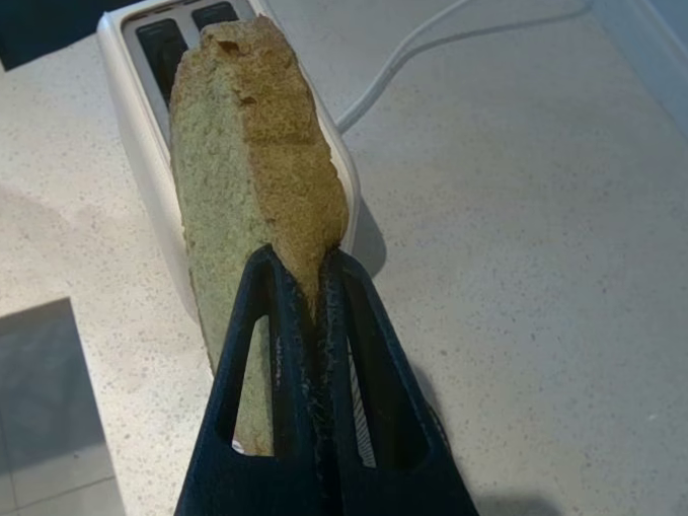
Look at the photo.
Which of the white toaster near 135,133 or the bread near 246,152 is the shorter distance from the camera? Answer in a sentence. Of the white toaster near 135,133 and the bread near 246,152, the camera is closer to the bread.
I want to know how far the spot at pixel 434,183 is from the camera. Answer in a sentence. From the lens, the spot at pixel 434,183 is about 62.0 centimetres away.
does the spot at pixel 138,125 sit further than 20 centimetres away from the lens yes
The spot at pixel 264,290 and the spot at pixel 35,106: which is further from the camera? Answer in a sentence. In terms of distance to the camera, between the spot at pixel 264,290 and the spot at pixel 35,106 the larger belongs to the spot at pixel 35,106.
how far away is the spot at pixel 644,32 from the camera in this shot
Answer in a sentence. The z-distance from the camera to the spot at pixel 644,32 is 69.1 centimetres.
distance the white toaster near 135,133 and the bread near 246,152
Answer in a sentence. Between the white toaster near 135,133 and the bread near 246,152, the distance is 34.2 centimetres.
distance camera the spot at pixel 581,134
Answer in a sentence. The spot at pixel 581,134 lies at roughly 66.5 centimetres from the camera.
